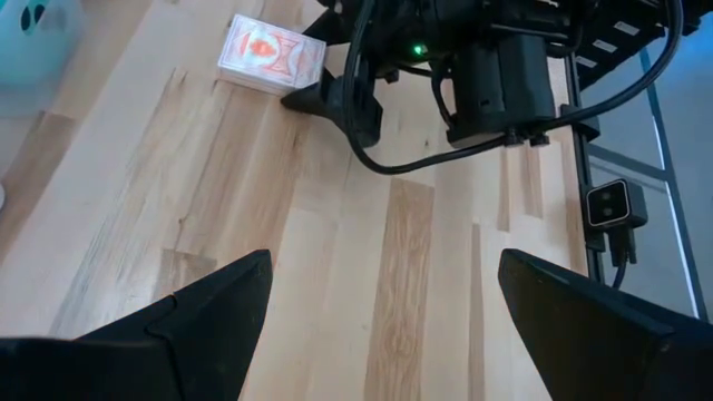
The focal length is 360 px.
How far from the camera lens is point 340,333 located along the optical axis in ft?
0.942

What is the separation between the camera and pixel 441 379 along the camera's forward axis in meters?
0.297

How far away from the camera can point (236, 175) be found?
0.308 meters

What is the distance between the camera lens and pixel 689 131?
2.024m

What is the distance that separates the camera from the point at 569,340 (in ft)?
0.255

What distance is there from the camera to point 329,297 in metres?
0.295

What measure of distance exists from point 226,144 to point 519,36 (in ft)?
0.789

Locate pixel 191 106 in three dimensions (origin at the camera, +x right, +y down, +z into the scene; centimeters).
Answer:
(-14.9, -8.7, 31.9)

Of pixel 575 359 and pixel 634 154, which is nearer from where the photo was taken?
pixel 575 359

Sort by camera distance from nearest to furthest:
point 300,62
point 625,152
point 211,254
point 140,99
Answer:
point 211,254
point 140,99
point 300,62
point 625,152

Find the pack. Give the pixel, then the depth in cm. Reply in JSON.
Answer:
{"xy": [271, 55], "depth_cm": 34.5}

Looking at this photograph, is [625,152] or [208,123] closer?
[208,123]

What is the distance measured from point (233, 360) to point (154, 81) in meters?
0.316

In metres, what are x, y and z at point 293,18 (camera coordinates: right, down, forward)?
(-0.071, -0.202, 0.390)

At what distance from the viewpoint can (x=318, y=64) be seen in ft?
1.172

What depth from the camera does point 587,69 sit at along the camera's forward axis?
710 mm

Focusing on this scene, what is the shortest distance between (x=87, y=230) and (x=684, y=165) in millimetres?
2539

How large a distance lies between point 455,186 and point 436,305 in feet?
0.407
